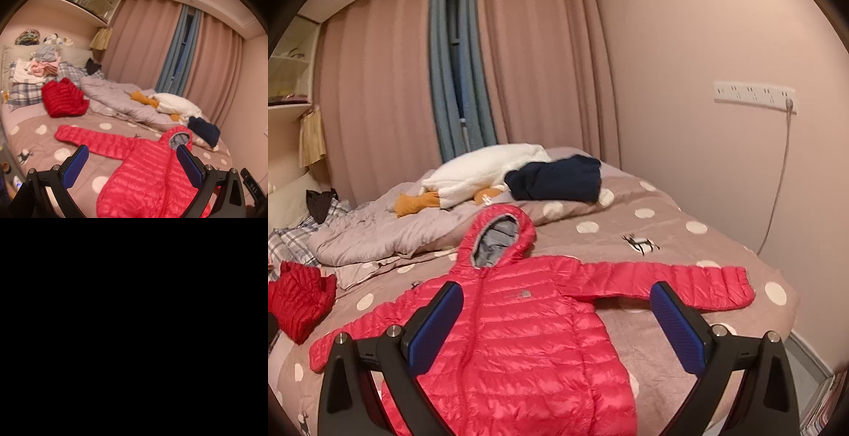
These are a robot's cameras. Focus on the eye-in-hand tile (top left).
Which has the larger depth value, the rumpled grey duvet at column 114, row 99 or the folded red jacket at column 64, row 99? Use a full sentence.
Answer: Of the rumpled grey duvet at column 114, row 99 and the folded red jacket at column 64, row 99, the more remote from the camera is the rumpled grey duvet.
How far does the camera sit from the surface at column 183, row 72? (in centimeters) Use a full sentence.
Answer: Seen from the camera, the surface at column 183, row 72 lies at a depth of 124.9 centimeters.
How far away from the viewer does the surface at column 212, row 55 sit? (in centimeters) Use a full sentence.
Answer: The z-distance from the camera to the surface at column 212, row 55 is 103.6 centimeters.
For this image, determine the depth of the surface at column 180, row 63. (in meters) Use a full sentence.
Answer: From the viewpoint of this photo, the surface at column 180, row 63 is 1.256 meters away.
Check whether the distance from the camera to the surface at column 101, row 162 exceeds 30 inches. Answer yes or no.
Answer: no
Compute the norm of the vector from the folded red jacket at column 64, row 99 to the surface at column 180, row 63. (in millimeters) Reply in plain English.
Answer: Straight-line distance, the folded red jacket at column 64, row 99 to the surface at column 180, row 63: 1409 millimeters.
